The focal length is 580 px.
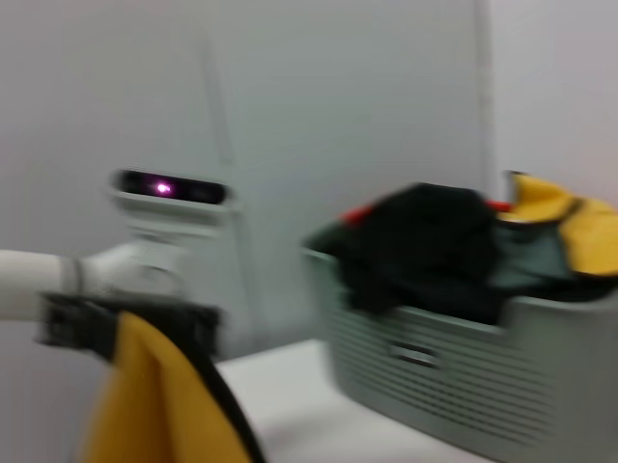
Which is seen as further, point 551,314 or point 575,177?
point 575,177

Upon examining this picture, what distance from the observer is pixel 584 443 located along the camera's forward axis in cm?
56.3

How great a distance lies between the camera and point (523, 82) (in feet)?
2.767

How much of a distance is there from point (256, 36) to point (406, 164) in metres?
0.303

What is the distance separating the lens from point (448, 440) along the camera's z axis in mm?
658

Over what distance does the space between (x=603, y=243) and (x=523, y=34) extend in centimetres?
36.7

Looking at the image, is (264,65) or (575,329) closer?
(575,329)

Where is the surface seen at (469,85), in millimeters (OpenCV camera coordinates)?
(240, -230, 915)

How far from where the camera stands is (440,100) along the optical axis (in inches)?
35.84

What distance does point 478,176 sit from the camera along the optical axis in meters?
0.967

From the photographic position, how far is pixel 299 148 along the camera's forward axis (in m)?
0.854

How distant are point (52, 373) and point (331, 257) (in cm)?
44.9

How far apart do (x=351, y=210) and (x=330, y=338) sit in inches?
9.66

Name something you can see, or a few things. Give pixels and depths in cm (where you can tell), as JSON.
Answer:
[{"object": "towel", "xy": [155, 406]}, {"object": "storage box", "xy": [463, 381], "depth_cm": 60.2}]

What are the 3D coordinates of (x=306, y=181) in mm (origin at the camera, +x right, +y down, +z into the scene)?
(-14, -77, 872)

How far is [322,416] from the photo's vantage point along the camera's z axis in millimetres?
733

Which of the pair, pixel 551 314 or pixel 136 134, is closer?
pixel 551 314

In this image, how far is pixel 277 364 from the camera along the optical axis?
86.4 centimetres
